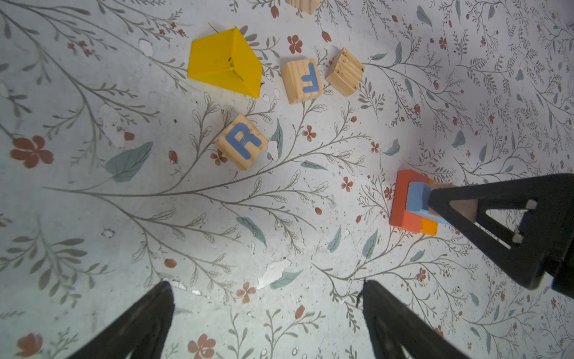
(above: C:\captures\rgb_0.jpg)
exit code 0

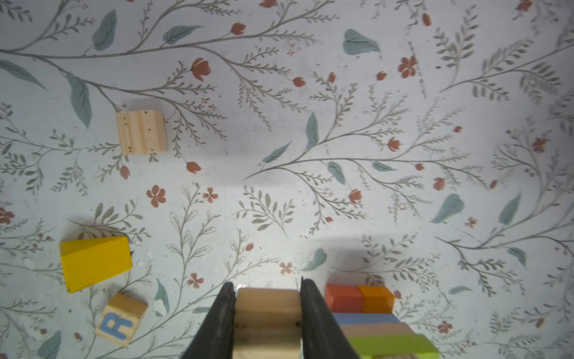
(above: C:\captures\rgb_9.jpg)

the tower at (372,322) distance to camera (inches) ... 6
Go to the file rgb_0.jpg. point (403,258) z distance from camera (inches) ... 9
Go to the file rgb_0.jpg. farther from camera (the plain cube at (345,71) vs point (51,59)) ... plain cube at (345,71)
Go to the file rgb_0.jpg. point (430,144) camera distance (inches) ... 10
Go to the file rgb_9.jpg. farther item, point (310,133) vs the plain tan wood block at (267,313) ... point (310,133)
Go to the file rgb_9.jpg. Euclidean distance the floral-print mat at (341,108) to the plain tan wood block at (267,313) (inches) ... 6
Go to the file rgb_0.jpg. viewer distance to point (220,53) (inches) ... 6
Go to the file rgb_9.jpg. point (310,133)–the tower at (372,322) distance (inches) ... 6
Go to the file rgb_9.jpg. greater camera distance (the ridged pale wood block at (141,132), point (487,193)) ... point (487,193)
